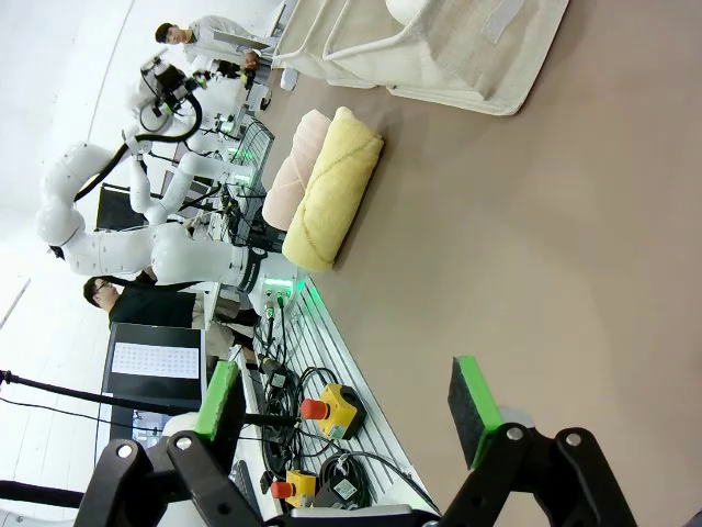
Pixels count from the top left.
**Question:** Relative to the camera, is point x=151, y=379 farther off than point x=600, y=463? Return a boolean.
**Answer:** true

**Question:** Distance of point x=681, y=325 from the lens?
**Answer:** 0.172 metres

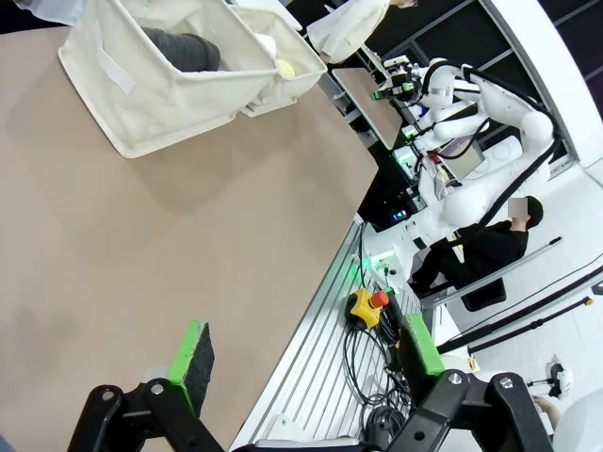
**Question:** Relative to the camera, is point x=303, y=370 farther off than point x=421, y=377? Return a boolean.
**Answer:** true

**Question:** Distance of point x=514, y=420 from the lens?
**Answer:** 0.072 metres

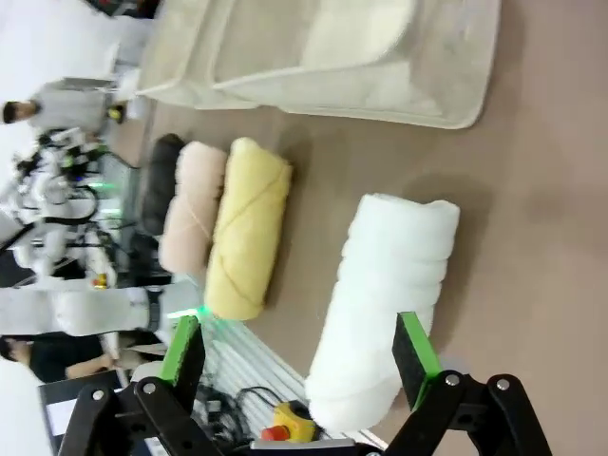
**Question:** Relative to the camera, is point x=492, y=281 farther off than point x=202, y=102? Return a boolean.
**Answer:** false

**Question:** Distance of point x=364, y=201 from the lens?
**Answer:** 0.268 metres

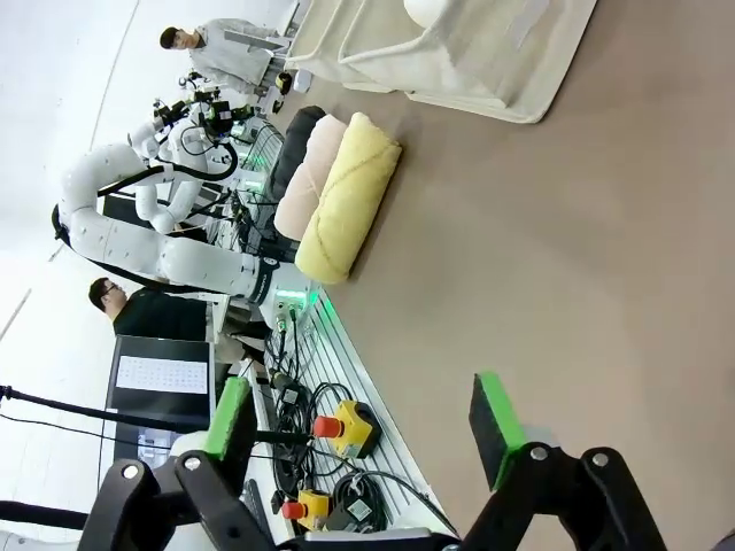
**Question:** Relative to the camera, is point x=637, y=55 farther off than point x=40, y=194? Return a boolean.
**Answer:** false

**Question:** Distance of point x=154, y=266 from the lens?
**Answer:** 0.913 metres

